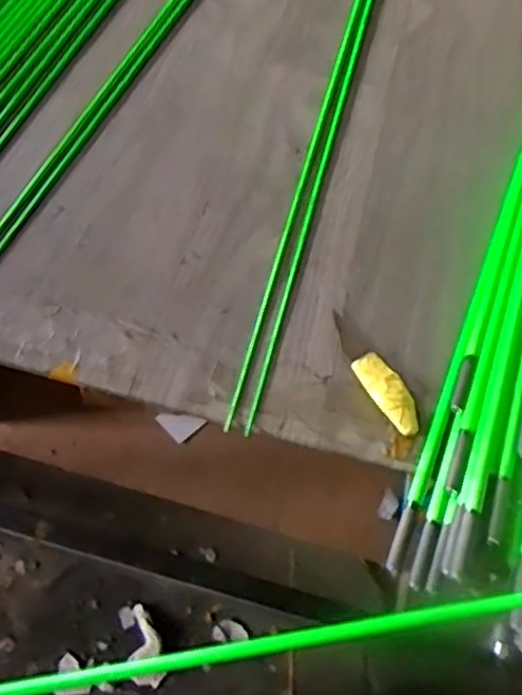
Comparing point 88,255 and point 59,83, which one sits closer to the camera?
point 88,255

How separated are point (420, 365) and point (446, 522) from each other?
108 mm

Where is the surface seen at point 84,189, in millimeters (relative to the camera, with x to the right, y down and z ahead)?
(-141, -127, 541)

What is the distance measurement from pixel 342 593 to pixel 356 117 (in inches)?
33.97

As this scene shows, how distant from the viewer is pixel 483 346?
18.47 inches

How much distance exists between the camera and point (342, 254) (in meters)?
0.519

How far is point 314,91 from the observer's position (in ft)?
2.034

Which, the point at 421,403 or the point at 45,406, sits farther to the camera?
the point at 45,406

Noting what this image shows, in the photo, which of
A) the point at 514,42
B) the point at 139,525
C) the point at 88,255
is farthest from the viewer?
the point at 139,525

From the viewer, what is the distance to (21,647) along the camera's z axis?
3.638 ft

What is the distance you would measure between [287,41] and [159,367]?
391 millimetres

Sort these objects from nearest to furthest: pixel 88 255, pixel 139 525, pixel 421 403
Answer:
pixel 421 403 → pixel 88 255 → pixel 139 525

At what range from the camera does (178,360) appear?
0.464 meters

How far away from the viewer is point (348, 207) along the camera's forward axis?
1.792 feet

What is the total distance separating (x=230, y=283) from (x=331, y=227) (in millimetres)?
97

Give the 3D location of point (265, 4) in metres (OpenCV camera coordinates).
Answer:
(0.005, -0.364, 0.692)

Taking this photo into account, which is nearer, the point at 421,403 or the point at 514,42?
the point at 421,403

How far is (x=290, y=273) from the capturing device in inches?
19.87

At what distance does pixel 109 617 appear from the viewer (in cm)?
114.9

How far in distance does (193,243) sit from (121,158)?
11.4 centimetres

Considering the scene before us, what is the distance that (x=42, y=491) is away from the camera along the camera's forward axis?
1.287 m

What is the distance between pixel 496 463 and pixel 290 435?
4.88 inches

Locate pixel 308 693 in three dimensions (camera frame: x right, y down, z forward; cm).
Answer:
(7.0, 50.4, 109.2)
